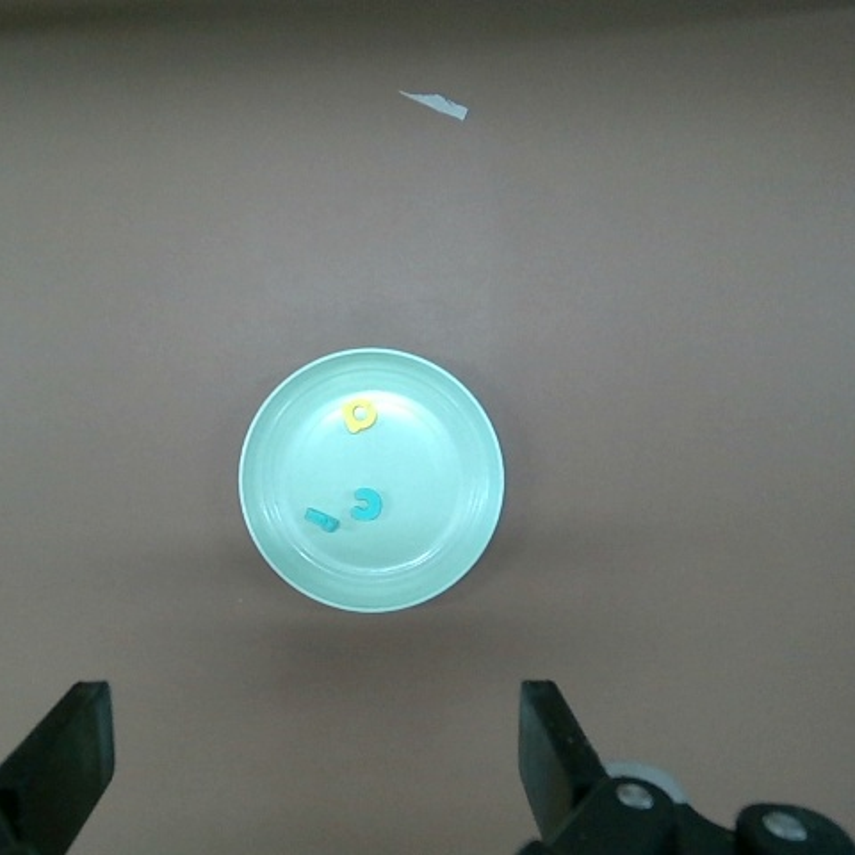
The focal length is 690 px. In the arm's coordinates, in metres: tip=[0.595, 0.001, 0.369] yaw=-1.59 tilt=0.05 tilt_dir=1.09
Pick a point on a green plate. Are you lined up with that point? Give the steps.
Green plate: pixel (369, 476)
Spot straight below the gripper: (372, 484)
Error right in the image ≈ -0.003 m
Error up in the image ≈ 0.006 m
Image right, in the arm's axes = (cos(yaw), sin(yaw)) = (cos(-1.59), sin(-1.59)) = (-0.019, -1.000)
Image up, in the arm's axes = (-sin(yaw), cos(yaw)) = (1.000, -0.019)
Move = error right · image right + error up · image up = -0.003 · (-0.019, -1.000) + 0.006 · (1.000, -0.019) = (0.006, 0.003) m
Goal = tip + move = (0.595, 0.001) + (0.006, 0.003) = (0.601, 0.004) m
Length of the move = √(0.006² + 0.003²) = 0.007 m
Lined up (within 0.02 m)? 0.007 < 0.02, so yes
